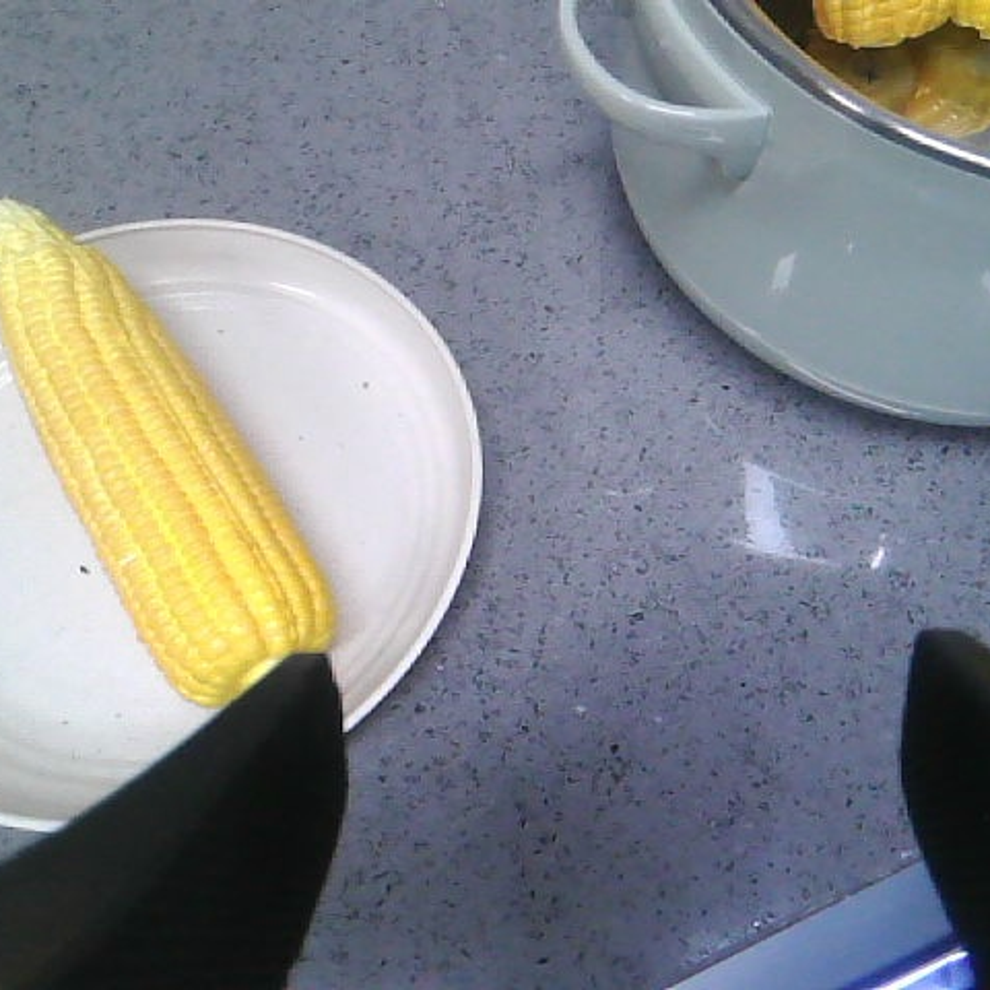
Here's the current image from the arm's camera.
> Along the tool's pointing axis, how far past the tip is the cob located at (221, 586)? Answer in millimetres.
141 mm.
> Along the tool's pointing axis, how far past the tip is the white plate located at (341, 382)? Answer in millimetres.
236 mm.
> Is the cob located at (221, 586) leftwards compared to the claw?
Yes.
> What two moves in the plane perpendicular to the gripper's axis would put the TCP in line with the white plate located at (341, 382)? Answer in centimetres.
9.5 cm to the left / 3.6 cm down.
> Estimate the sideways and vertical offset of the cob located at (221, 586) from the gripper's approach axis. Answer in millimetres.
106 mm to the left / 62 mm down.
